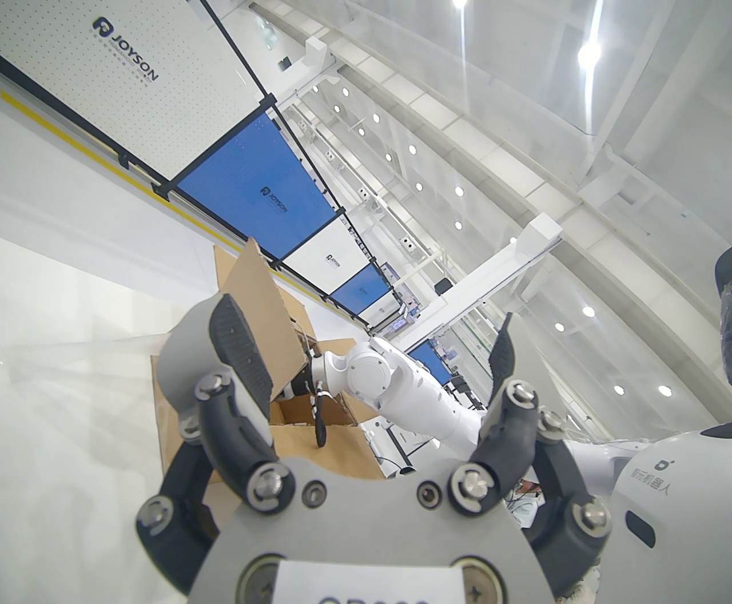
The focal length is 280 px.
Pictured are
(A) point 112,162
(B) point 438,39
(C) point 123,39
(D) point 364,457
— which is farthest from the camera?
(B) point 438,39

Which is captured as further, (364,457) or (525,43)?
(525,43)

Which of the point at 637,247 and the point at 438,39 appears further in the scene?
the point at 438,39

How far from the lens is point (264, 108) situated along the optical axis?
6.835 feet

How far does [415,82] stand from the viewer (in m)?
9.188

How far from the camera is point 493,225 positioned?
8.790 meters

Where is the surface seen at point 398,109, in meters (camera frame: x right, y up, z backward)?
(0.930, 6.985, -9.682)

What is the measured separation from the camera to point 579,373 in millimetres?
8802

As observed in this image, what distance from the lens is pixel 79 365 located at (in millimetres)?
342

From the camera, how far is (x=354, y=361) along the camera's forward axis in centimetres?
44.3

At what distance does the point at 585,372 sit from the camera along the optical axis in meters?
8.774

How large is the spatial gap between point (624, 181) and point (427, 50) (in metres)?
6.861

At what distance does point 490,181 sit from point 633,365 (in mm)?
6920

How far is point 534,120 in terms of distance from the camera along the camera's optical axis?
289.45 inches

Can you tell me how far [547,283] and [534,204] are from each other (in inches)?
102.20

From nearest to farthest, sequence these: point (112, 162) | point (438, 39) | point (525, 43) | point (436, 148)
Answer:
1. point (112, 162)
2. point (525, 43)
3. point (438, 39)
4. point (436, 148)

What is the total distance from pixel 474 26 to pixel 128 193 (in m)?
9.338

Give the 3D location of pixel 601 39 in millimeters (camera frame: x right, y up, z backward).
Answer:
(4780, 5494, -4947)

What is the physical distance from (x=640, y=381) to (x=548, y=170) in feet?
22.155

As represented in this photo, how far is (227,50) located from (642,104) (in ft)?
26.613

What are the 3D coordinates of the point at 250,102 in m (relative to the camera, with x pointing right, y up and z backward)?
(-0.930, 1.521, -2.003)

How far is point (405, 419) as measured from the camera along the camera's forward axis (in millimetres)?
486
